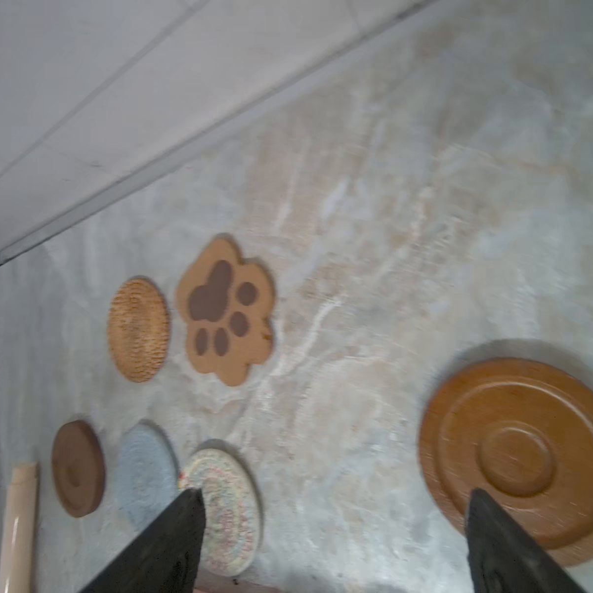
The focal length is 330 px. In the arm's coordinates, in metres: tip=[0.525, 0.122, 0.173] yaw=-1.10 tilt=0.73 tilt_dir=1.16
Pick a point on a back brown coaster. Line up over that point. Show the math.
Back brown coaster: pixel (226, 289)
Spot straight below the gripper: (428, 418)
Gap right in the image ≈ -0.176 m
Gap up in the image ≈ 0.092 m
Image right, in the arm's axes = (cos(yaw), sin(yaw)) = (cos(-1.10), sin(-1.10)) = (0.454, -0.891)
Image up, in the arm's axes = (-sin(yaw), cos(yaw)) = (0.891, 0.454)
Move = gap right × image right + gap up × image up = -0.176 × (0.454, -0.891) + 0.092 × (0.891, 0.454) = (0.002, 0.199) m
Target = tip + move = (0.525, 0.122) + (0.002, 0.199) = (0.527, 0.321) m
Distance to move = √(0.002² + 0.199²) = 0.199 m
Lined up before moving (within 0.02 m)? 0.199 ≥ 0.02, so no
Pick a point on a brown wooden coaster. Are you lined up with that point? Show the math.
Brown wooden coaster: pixel (523, 435)
Spot straight below the gripper: (428, 418)
Gap right in the image ≈ 0.053 m
Gap up in the image ≈ -0.006 m
Image right, in the arm's axes = (cos(yaw), sin(yaw)) = (cos(-1.10), sin(-1.10)) = (0.454, -0.891)
Image up, in the arm's axes = (-sin(yaw), cos(yaw)) = (0.891, 0.454)
Move = gap right × image right + gap up × image up = 0.053 × (0.454, -0.891) + (-0.006) × (0.891, 0.454) = (0.019, -0.050) m
Target = tip + move = (0.525, 0.122) + (0.019, -0.050) = (0.544, 0.072) m
Distance to move = √(0.019² + (-0.050)²) = 0.053 m
Lined up (within 0.02 m)? 0.053 ≥ 0.02, so no
